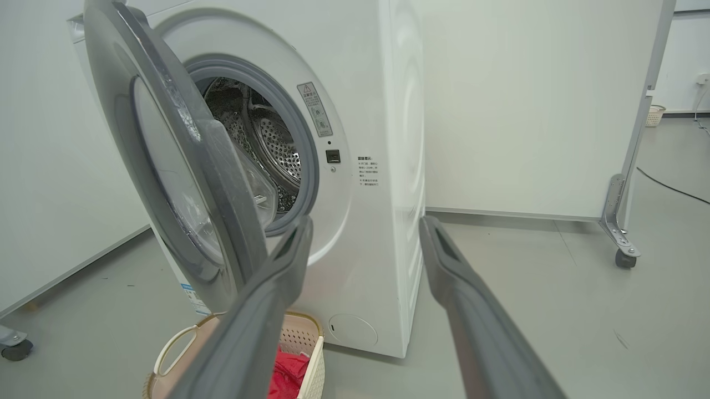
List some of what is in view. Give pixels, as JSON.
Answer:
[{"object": "steel drum", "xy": [277, 149]}]

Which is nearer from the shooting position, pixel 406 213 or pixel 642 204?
pixel 406 213

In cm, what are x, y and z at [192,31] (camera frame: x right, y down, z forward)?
(-23.0, -27.2, 37.4)

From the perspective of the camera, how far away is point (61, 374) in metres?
0.62

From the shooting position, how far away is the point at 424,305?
692 millimetres

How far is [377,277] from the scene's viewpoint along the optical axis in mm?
463

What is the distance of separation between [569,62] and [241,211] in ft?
3.00

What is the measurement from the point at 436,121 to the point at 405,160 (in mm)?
486

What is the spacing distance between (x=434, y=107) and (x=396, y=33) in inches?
21.01

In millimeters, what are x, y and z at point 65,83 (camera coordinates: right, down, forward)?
(-1005, -481, 878)

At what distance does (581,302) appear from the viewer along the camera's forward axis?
1.994ft

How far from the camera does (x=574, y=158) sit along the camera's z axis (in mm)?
771

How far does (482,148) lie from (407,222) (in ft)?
1.66

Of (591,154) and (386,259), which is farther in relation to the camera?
(591,154)

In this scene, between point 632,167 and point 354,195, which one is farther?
point 632,167

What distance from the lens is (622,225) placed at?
77.4 centimetres

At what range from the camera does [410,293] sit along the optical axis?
0.58 meters

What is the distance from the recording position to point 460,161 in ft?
2.92
